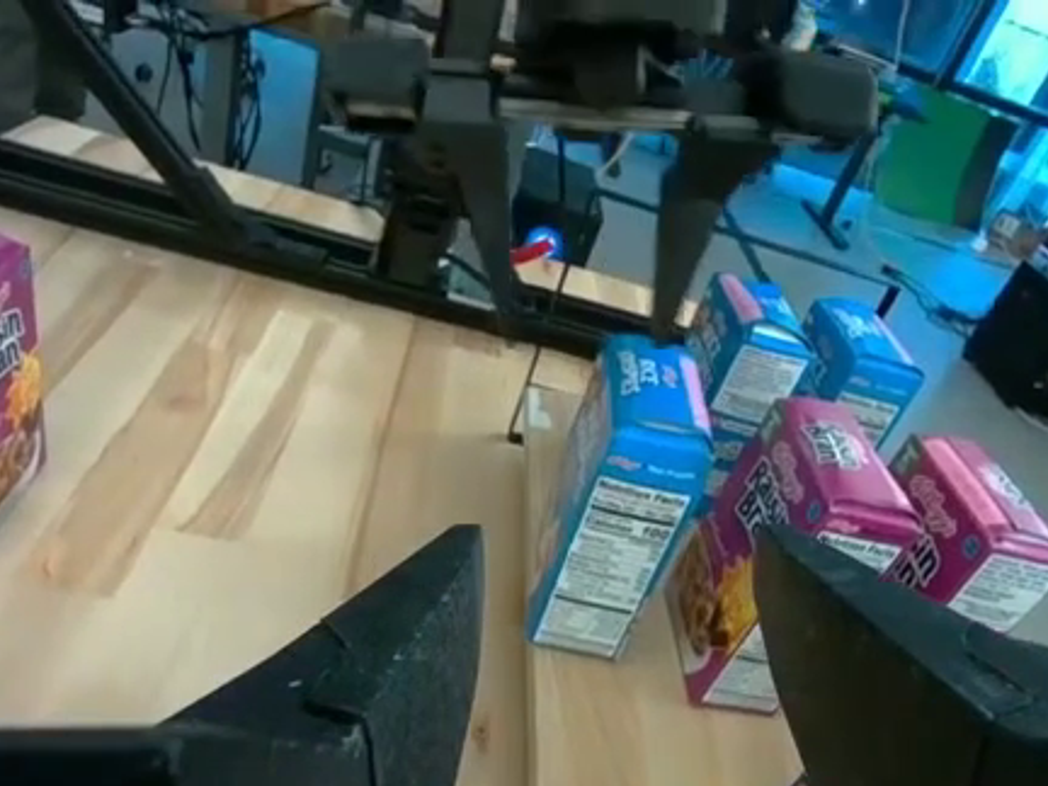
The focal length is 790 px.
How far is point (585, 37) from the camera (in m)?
0.251
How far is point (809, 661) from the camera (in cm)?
8.8
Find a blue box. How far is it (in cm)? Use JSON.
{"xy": [641, 445], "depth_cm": 28.3}
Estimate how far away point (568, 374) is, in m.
0.639
